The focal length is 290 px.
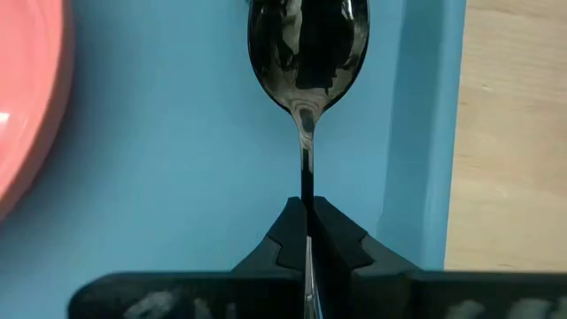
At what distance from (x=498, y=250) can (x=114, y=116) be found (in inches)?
8.21

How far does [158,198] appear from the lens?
14.6 centimetres

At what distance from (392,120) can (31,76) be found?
19.2cm

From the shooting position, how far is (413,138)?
14.3cm

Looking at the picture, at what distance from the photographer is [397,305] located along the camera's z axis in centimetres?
4.3

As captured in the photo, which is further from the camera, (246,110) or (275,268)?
(246,110)

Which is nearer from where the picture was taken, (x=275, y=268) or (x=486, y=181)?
(x=275, y=268)

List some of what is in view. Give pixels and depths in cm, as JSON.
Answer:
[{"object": "dark spoon", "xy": [307, 53], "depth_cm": 9.4}]

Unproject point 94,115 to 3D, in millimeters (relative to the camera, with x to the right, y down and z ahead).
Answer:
(-99, -23, 151)

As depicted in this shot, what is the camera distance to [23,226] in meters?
0.14

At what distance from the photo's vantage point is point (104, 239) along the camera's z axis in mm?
143

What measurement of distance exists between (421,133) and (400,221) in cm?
4.4

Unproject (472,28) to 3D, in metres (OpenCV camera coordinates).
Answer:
(0.106, -0.072, 0.159)

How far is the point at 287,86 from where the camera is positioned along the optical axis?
97mm

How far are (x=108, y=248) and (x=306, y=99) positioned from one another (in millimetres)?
124

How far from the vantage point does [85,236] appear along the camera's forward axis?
0.471ft

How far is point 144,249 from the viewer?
0.14 metres
